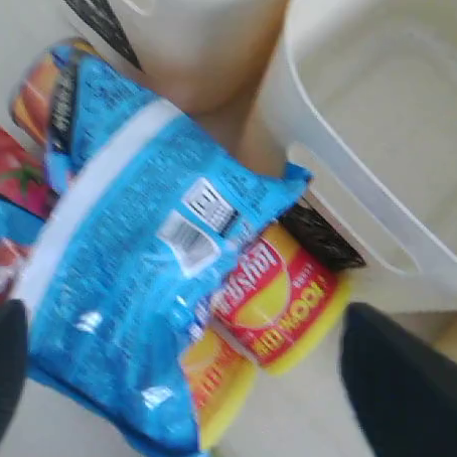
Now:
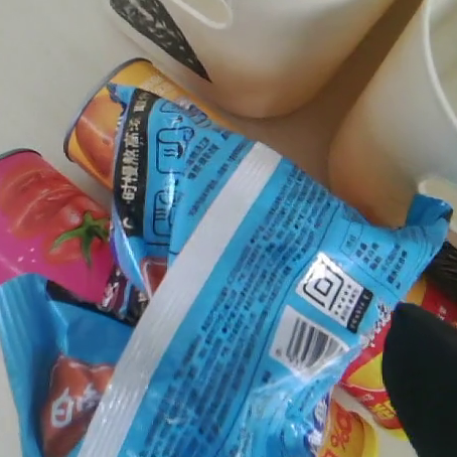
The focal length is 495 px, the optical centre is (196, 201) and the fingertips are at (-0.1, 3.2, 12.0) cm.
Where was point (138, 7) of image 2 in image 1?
out of view
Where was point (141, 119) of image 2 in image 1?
[75, 68]
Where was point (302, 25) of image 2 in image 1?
[209, 16]
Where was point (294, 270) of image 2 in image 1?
[181, 185]
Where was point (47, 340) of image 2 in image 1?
out of view
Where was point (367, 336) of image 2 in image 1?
[233, 242]
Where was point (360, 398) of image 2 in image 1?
[243, 337]
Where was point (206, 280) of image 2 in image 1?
[114, 178]
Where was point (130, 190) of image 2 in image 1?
[62, 122]
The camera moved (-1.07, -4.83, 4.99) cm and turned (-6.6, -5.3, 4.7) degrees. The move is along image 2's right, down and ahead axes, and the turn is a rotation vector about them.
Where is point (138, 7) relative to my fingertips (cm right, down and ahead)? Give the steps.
In image 1: out of view, so can't triangulate
Depth by eye: about 24.2 cm
Right of the camera = (x - centre x) * depth / focal length = (138 - 196) * 24.2 / 495 = -2.8 cm
Down from the camera = (y - centre y) * depth / focal length = (7 - 201) * 24.2 / 495 = -9.5 cm
From the fingertips = (right, down, depth) - fingertips = (-2.8, -9.5, 24.2) - (-0.1, 3.2, 12.0) = (-2.7, -12.7, 12.2) cm
Between the fingers? no
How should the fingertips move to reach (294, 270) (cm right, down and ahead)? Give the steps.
In image 1: (181, 185)
Lens distortion: small
Corrected for the turn = (181, 185) rotated by (6.6, 5.3, -4.7) degrees = (223, 127)
Disparity in y = 127 - 270 = -143 px
Pixels from centre = 127 - 201 = -74 px
Depth = (focal length * move down - pixels from centre * move ahead) / disparity = (495 * (-4.83) - (-74) * 4.99) / (-143) = (-2390.85 - (-369.26)) / (-143) = -2021.59 / (-143) = 14.1 cm
Right of the camera = (x - centre x) * depth / focal length = (294 - 196) * 14.1 / 495 = 2.8 cm
Down from the camera = (y - centre y) * depth / focal length = (270 - 201) * 14.1 / 495 = 2.0 cm
From the fingertips = (right, down, depth) - fingertips = (2.8, 2.0, 14.1) - (-0.1, 3.2, 12.0) = (2.9, -1.2, 2.1) cm
Between the fingers? no
